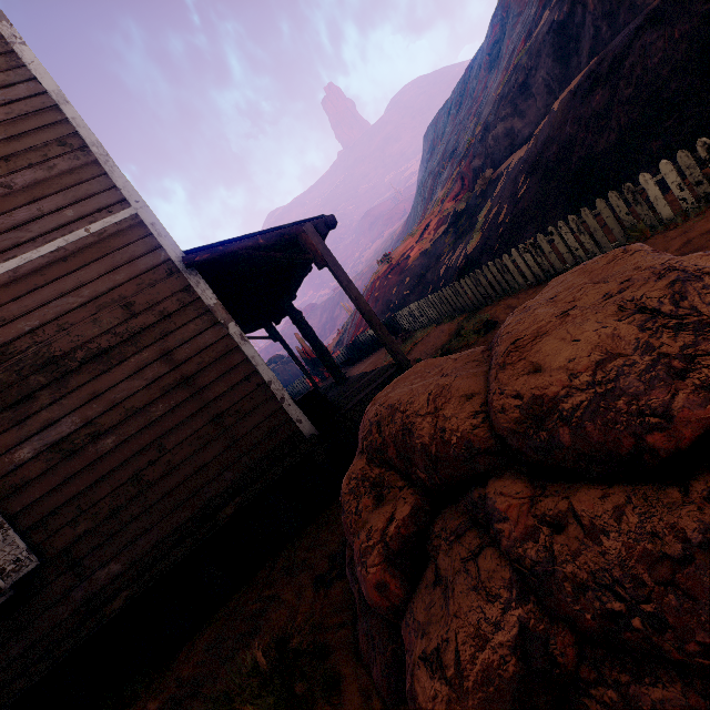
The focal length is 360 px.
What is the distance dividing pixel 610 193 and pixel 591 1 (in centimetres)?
1299

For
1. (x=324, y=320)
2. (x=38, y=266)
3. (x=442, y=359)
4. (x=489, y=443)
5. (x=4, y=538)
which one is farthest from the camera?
(x=324, y=320)

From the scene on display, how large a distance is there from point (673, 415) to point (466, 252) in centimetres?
1508

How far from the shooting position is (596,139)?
9.06m

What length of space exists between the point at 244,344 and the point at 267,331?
6.35m

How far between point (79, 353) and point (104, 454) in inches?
51.0

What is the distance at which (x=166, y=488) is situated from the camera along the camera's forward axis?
450cm

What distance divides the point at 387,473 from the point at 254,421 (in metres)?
3.08

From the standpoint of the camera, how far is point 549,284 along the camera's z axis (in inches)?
103

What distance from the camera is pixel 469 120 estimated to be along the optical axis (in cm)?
3741

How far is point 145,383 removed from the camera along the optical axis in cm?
461

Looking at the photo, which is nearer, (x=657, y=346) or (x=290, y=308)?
(x=657, y=346)

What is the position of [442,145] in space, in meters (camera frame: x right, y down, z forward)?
(11.37, -27.30, 46.34)

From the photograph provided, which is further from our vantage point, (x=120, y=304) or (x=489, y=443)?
(x=120, y=304)

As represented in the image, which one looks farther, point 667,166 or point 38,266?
point 667,166

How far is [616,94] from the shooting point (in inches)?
336

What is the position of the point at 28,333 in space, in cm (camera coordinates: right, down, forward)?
(-395, -26, 430)

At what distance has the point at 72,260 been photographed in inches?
180

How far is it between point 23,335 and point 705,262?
618 centimetres

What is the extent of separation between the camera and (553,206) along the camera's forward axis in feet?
32.6

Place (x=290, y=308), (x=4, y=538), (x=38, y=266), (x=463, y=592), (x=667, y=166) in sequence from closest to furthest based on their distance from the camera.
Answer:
(x=463, y=592), (x=4, y=538), (x=38, y=266), (x=667, y=166), (x=290, y=308)

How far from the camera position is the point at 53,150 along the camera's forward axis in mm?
4684

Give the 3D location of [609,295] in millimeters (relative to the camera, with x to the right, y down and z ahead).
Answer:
(1275, -297, 1778)
